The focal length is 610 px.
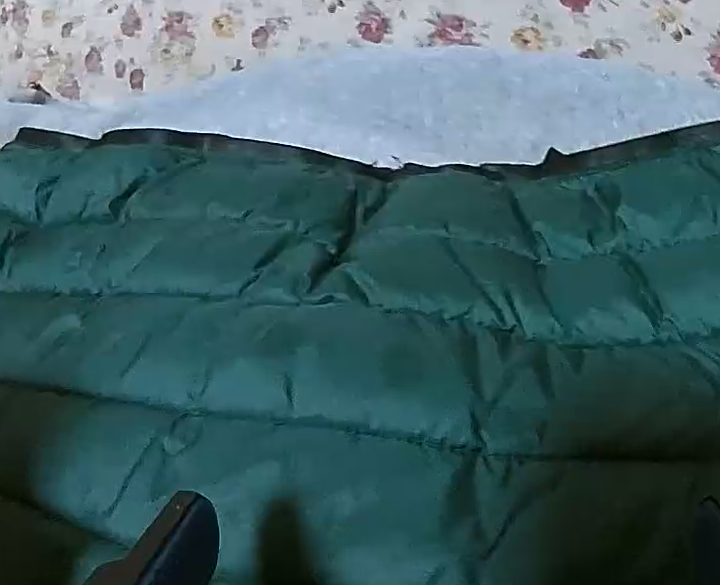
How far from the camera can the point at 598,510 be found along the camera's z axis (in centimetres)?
12.9

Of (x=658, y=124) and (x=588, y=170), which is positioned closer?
(x=588, y=170)

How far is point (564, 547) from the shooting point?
125 millimetres

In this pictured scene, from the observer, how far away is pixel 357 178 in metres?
0.25

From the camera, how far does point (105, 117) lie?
484 mm

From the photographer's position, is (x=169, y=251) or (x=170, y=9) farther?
(x=170, y=9)

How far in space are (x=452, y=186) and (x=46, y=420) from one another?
168 mm

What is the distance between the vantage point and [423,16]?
1.366 ft

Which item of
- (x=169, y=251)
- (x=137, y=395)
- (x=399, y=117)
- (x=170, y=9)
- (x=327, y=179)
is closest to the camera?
(x=137, y=395)

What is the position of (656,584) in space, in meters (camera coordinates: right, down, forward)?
(0.065, 0.066, 0.114)

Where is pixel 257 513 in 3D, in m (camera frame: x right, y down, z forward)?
(-0.025, 0.052, 0.138)

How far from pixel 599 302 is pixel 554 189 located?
0.220ft

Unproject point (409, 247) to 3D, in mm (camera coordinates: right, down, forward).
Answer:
(16, -15, 201)

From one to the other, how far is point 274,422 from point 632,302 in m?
0.11

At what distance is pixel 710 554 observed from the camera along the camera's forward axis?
0.09m

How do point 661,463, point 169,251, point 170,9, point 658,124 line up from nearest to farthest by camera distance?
1. point 661,463
2. point 169,251
3. point 658,124
4. point 170,9

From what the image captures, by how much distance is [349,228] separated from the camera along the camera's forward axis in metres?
0.23

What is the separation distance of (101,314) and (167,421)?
0.06 meters

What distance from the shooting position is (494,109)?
37.5cm

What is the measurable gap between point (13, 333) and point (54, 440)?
67 mm

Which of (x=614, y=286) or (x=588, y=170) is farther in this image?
(x=588, y=170)

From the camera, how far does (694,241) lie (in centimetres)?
18.8

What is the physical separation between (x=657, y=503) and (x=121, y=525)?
0.443ft
